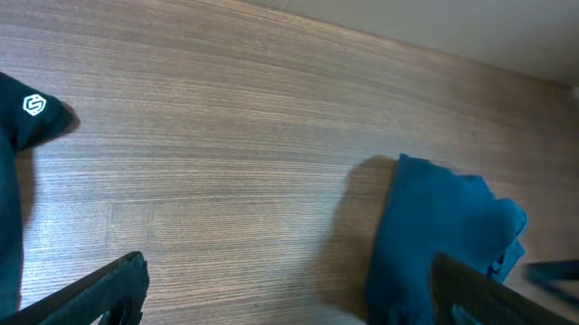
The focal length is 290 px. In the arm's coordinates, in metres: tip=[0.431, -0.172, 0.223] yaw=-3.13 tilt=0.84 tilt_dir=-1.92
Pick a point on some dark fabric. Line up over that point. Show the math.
Dark fabric: pixel (34, 116)
Going straight down, the gripper lands at: (204, 259)
Error right in the image ≈ -0.166 m
Error up in the image ≈ 0.121 m
Image right, in the arm's axes = (cos(yaw), sin(yaw)) = (cos(-3.13), sin(-3.13)) = (-1.000, -0.012)
Image up, in the arm's axes = (-sin(yaw), cos(yaw)) = (0.012, -1.000)
Move = error right × image right + error up × image up = -0.166 × (-1.000, -0.012) + 0.121 × (0.012, -1.000) = (0.167, -0.119) m
New position = tip + move = (0.431, -0.172) + (0.167, -0.119) = (0.598, -0.291) m
Distance to move = √(0.167² + (-0.119)²) = 0.205 m
Lined up already (within 0.02 m)? 0.205 ≥ 0.02, so no
